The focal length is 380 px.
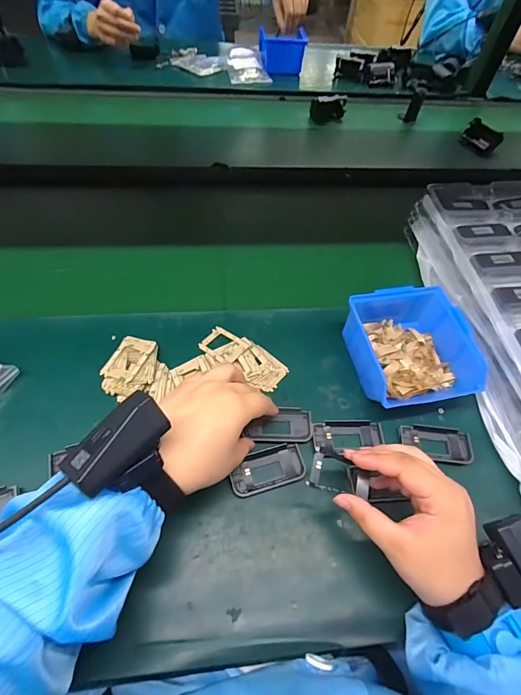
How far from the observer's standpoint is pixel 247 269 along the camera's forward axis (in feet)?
1.882

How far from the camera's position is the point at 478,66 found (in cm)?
90.8

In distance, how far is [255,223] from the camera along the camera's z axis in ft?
2.638

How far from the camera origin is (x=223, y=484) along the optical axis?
0.375 m

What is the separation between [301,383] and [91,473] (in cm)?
26.4

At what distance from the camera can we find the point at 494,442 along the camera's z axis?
0.419 meters

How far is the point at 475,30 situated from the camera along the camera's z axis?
104.8cm

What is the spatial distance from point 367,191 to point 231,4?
2.250 metres

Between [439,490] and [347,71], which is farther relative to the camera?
[347,71]

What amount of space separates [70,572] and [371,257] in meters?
0.537

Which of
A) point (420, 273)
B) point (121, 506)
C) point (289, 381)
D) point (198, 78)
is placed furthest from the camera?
point (198, 78)

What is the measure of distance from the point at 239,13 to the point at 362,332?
261.3 cm

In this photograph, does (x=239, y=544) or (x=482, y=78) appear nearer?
(x=239, y=544)

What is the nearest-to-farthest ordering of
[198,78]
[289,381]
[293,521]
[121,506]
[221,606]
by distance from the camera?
[121,506], [221,606], [293,521], [289,381], [198,78]

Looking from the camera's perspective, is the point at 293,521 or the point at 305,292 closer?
the point at 293,521

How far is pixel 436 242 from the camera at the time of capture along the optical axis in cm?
55.2

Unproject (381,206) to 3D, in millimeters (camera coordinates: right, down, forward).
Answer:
(239, -279, 759)

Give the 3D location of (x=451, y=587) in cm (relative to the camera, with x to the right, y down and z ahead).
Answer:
(14.2, 17.8, 28.5)

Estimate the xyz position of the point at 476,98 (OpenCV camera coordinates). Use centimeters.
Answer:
(52.6, -60.4, 93.2)

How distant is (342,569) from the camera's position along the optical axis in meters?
0.351

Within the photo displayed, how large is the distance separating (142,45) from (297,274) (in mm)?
760

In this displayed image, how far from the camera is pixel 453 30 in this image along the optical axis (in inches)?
42.49

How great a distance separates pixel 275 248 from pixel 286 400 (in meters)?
0.261
